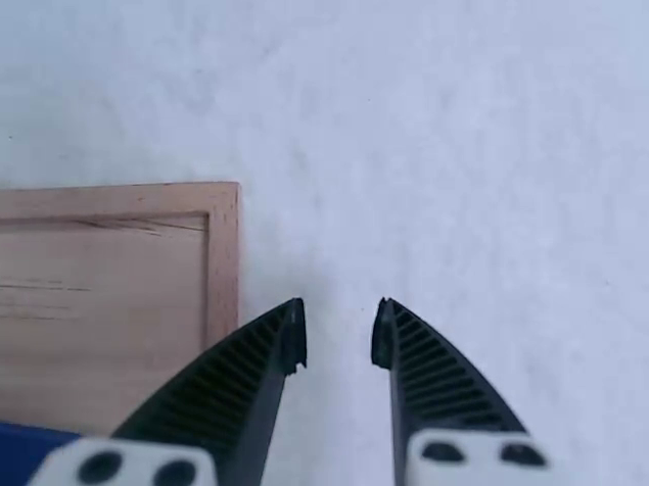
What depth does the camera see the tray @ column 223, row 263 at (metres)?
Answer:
The camera sees the tray @ column 223, row 263 at a depth of 0.147 metres.
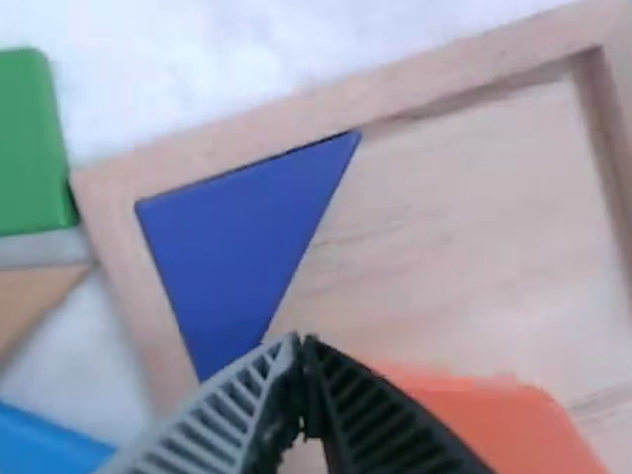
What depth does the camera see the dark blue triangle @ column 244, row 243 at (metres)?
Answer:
The camera sees the dark blue triangle @ column 244, row 243 at a depth of 0.130 metres.
